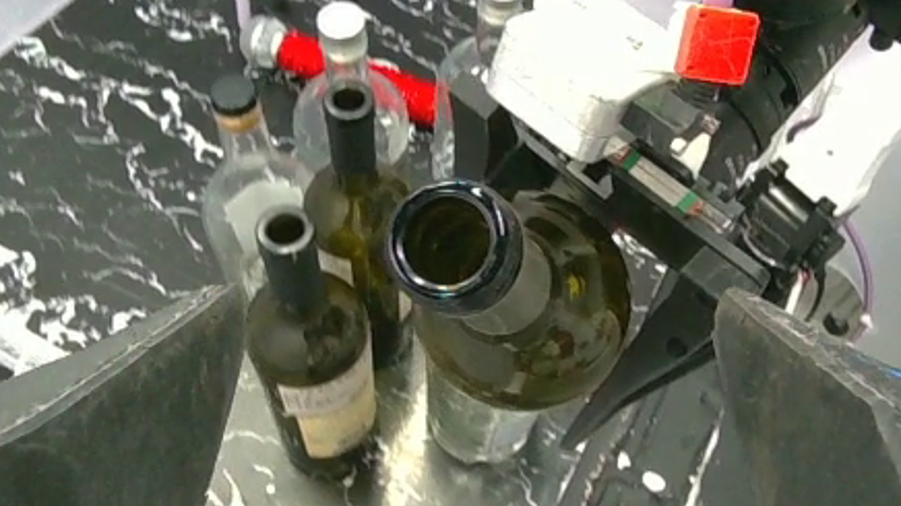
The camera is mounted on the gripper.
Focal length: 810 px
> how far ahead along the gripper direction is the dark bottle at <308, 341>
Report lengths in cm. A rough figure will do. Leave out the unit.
16
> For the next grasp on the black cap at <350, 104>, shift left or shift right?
left
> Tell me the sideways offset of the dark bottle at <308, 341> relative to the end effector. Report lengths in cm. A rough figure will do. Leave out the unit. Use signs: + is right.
-10
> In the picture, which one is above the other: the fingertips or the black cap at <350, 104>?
the black cap at <350, 104>
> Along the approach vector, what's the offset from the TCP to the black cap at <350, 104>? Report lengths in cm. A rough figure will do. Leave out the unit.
26
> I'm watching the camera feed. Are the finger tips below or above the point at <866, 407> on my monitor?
above
